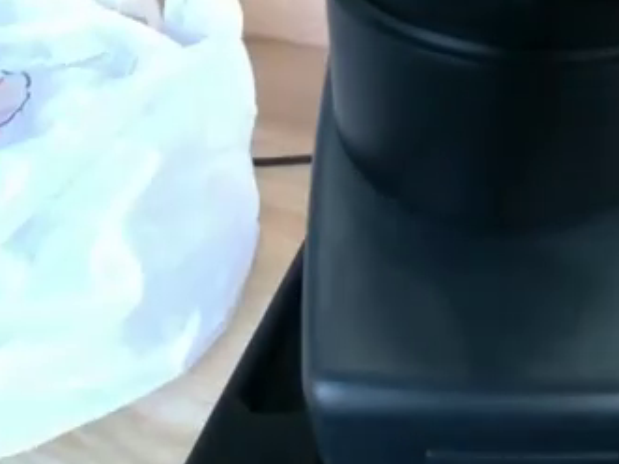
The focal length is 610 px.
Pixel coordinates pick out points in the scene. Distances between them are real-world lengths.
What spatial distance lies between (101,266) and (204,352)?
0.272 ft

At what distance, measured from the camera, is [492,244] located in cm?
6.2

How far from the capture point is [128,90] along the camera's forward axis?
0.260m

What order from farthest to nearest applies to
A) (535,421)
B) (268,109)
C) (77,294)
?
(268,109) > (77,294) > (535,421)

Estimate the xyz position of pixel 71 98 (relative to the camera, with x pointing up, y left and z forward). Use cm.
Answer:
(8.9, 15.6, 43.8)

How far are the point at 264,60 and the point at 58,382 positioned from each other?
1.214 feet

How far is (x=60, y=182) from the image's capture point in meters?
0.223

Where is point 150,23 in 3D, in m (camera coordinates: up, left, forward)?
(0.146, 0.109, 0.453)

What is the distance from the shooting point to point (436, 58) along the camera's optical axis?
0.169 ft

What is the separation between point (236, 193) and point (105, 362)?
0.085 meters

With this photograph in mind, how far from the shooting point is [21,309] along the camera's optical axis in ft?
0.711

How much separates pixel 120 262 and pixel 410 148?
187 millimetres

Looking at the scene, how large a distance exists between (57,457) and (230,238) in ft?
0.366

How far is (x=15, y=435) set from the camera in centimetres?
23.9

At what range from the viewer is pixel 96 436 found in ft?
0.866

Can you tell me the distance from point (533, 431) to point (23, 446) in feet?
0.779

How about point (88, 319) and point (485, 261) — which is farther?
point (88, 319)

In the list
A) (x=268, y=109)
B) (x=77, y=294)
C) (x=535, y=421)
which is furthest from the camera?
(x=268, y=109)

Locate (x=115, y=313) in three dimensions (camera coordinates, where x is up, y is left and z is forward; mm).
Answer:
(-30, 70, 236)

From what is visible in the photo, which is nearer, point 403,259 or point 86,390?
point 403,259

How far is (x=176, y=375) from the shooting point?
280 mm

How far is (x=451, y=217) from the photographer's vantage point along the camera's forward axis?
0.063 meters

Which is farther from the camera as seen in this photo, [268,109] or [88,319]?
[268,109]
